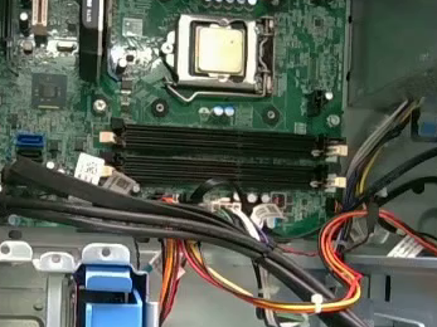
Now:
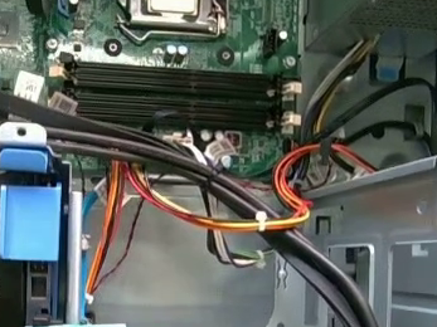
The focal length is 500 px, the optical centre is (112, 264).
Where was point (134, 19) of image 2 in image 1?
[181, 80]
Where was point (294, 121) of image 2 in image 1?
[339, 183]
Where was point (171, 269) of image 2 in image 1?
[213, 323]
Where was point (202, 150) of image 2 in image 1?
[248, 214]
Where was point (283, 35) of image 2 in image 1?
[329, 96]
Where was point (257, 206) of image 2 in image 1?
[312, 285]
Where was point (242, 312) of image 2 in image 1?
out of view
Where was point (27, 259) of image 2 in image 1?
out of view
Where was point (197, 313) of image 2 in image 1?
out of view
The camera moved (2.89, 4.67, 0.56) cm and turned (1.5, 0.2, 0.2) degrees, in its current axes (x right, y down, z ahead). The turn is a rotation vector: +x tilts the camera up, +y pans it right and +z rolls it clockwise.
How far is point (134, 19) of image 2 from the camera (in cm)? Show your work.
Same point in image 1: (181, 80)
Lens distortion: small
Without the rotation = (181, 80) rotated by (-1.5, -0.2, -0.2) degrees = (178, 95)
Parallax in y = 95 - 19 = 76 px
Pixels from centre = 95 - 264 = -169 px
Depth = (focal length × move down - pixels from centre × move ahead) / parallax = (500 × 4.67 - (-169) × 0.56) / 76 = (2335 - (-94.64)) / 76 = 2429.64 / 76 = 32.0 cm
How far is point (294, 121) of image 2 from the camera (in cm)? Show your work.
Same point in image 1: (339, 183)
Lens distortion: small
Without the rotation = (339, 183) rotated by (-1.5, -0.2, -0.2) degrees = (336, 196)
Parallax in y = 196 - 121 = 75 px
Pixels from centre = 196 - 264 = -68 px
Depth = (focal length × move down - pixels from centre × move ahead) / parallax = (500 × 4.67 - (-68) × 0.56) / 75 = (2335 - (-38.08)) / 75 = 2373.08 / 75 = 31.6 cm
